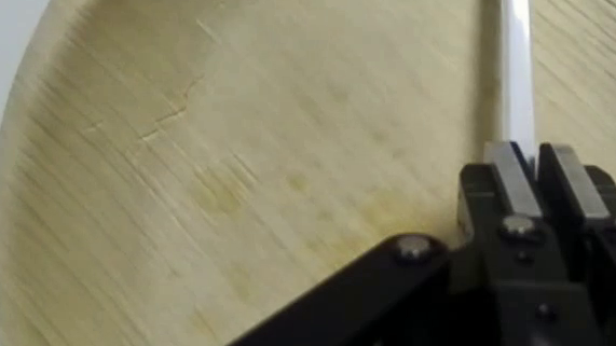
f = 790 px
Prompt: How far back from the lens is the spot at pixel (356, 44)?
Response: It's 20.7 centimetres away.

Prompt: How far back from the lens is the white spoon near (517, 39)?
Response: It's 18.5 centimetres away.

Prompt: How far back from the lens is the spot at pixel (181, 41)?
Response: It's 20.7 centimetres away.

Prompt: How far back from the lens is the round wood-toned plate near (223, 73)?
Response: It's 21.2 centimetres away.

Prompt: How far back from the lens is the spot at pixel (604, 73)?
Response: It's 19.5 centimetres away.

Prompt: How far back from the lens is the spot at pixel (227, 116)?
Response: It's 21.4 centimetres away.

